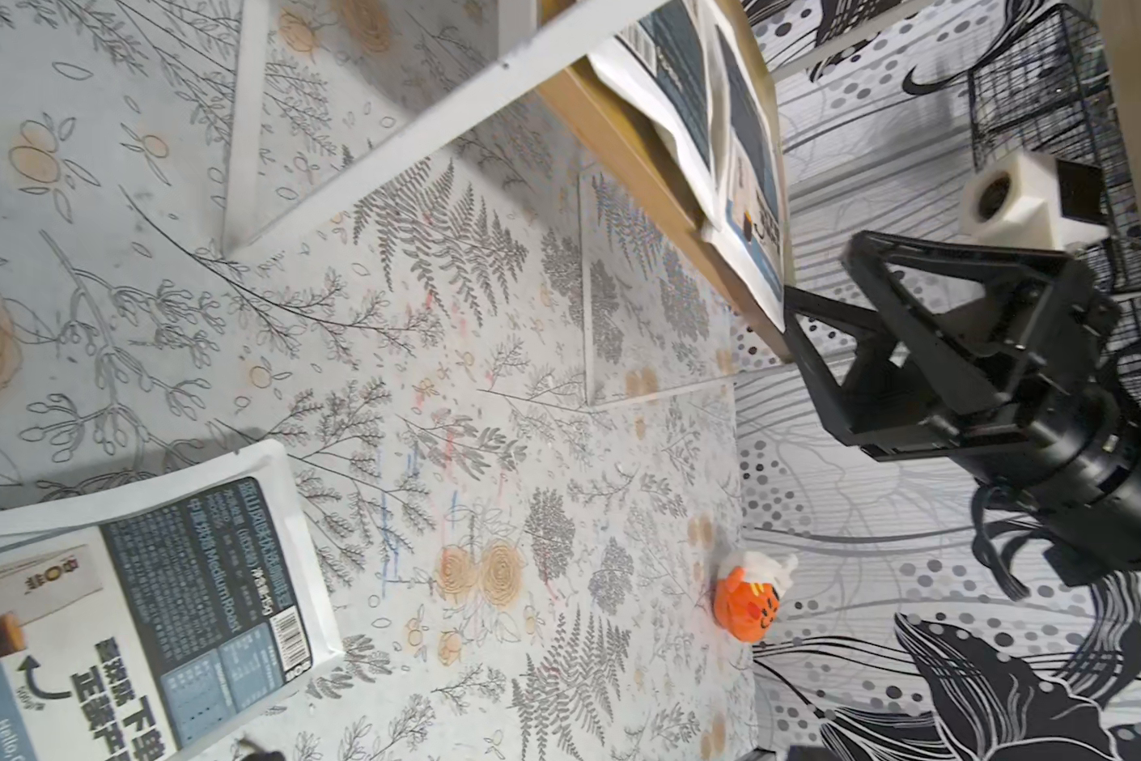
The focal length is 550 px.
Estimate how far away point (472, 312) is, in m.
0.352
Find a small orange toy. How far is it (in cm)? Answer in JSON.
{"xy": [757, 579], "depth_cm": 59.2}
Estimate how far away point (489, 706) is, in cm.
32.2
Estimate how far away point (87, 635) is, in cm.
17.3
